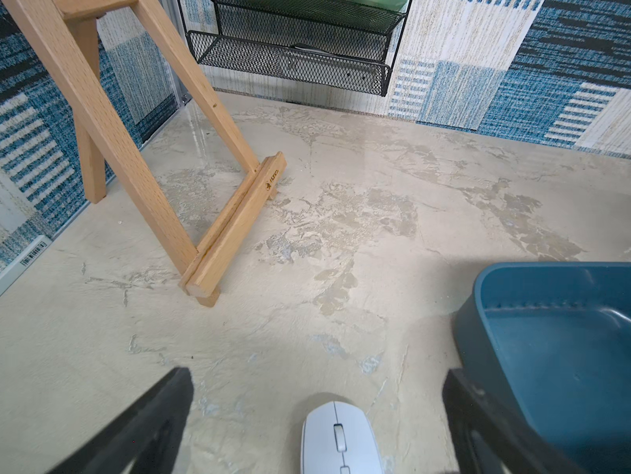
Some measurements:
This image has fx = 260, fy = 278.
Check which of the white mouse at (337, 439) and the point at (547, 420) is farther from the camera.
the point at (547, 420)

what depth is the point at (116, 30) at
399 mm

What is the distance between the camera and the point at (132, 322)?
251 mm

Estimate the camera's range to the point at (398, 365).
243 mm

Find the distance between the point at (142, 403) and the camera.
77 mm

Estimate how far from the lens the point at (297, 139) is.
459 mm

